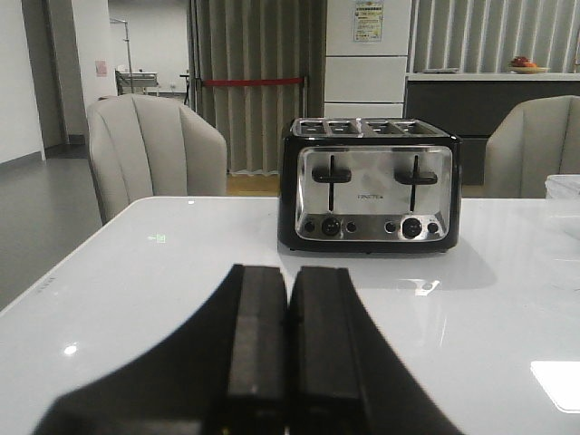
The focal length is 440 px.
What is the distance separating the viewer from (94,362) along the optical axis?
1.392 ft

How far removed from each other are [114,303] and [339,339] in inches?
19.84

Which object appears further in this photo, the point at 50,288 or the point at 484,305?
the point at 50,288

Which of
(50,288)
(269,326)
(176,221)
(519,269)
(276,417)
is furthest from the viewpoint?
(176,221)

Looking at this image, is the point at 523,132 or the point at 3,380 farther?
the point at 523,132

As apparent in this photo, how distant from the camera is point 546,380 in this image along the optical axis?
1.303 feet

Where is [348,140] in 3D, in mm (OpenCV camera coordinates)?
(80, -79, 613)

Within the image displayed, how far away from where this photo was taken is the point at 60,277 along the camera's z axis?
59.6cm

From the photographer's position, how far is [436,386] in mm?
389

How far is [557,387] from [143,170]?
58.67 inches

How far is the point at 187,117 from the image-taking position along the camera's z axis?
170.4 cm

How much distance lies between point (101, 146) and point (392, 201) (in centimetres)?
114.8

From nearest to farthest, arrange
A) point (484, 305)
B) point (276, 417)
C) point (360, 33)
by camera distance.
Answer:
1. point (276, 417)
2. point (484, 305)
3. point (360, 33)

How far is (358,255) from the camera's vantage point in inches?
25.87

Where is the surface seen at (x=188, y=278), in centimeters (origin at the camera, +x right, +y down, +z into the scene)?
(-13.5, 10.8, 59.0)

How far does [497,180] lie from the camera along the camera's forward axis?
162.9 cm

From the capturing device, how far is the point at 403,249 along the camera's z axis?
0.641 m

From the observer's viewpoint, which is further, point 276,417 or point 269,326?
point 269,326

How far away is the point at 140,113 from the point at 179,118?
5.73 inches

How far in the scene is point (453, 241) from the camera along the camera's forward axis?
64.2 centimetres

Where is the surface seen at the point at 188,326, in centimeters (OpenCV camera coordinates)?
(-2.0, 2.5, 8.7)

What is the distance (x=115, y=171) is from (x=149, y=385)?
1.571 meters

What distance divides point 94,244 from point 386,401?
2.343ft
